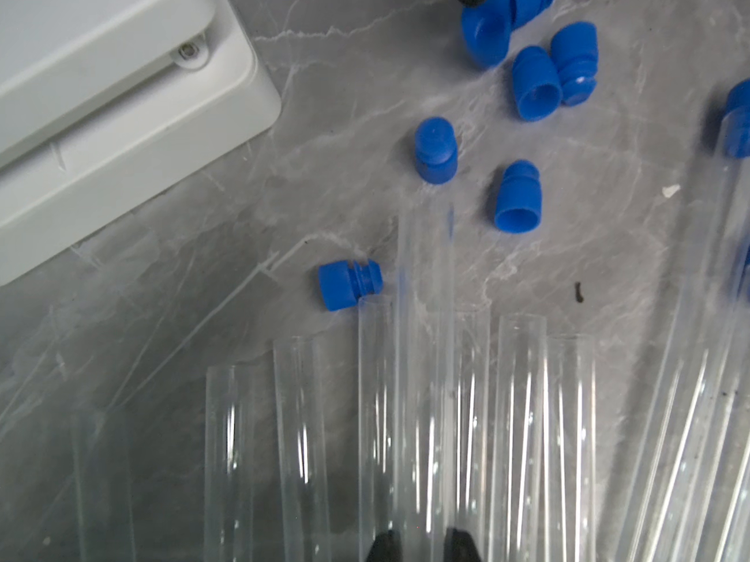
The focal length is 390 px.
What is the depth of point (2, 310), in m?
0.157
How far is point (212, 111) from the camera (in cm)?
13.5
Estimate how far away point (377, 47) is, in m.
0.154
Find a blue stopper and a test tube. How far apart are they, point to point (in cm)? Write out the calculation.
Blue stopper: at (519, 192), depth ≈ 12.7 cm
Test tube: at (681, 406), depth ≈ 12.8 cm
Offset in the image plane ≈ 8.5 cm
Depth offset = 12.8 − 12.7 = 0.1 cm
Distance = √(offset in the image plane² + depth offset²) = √(8.5² + 0.1²) = 8.5 cm
